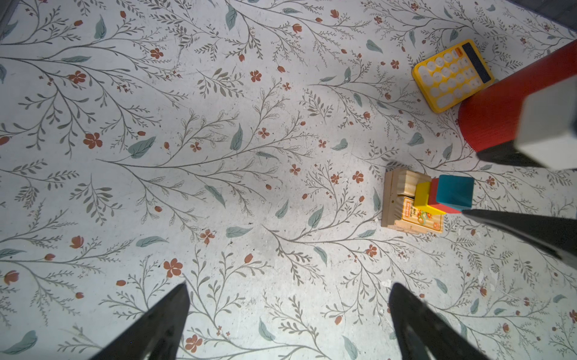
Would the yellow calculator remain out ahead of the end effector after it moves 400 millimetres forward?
Nope.

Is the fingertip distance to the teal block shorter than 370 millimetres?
Yep.

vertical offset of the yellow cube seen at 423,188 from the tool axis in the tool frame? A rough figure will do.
Down: 30 millimetres.

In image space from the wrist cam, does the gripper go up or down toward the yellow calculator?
Up.

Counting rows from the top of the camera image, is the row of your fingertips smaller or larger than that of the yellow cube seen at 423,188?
Larger.

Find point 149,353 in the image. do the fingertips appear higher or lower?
Higher.

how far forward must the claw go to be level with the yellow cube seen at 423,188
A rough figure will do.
152 millimetres.

